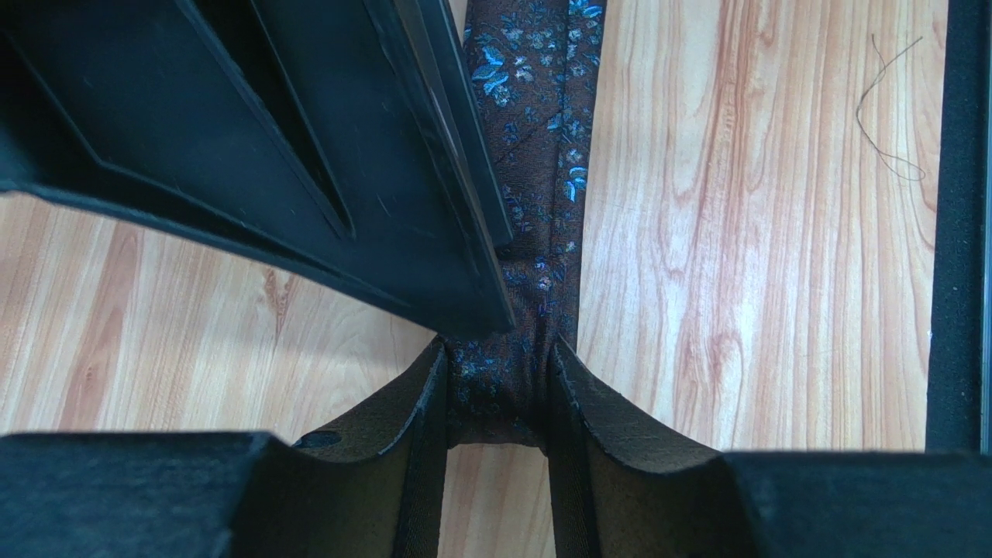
**Distance, please: fingertips to the black strip at (961, 222). (in metres) Round it.**
Approximately 0.14 m.

**Say how far the tool tip is from the fabric at (501, 389). (in metres) Round it.**
Approximately 0.02 m.

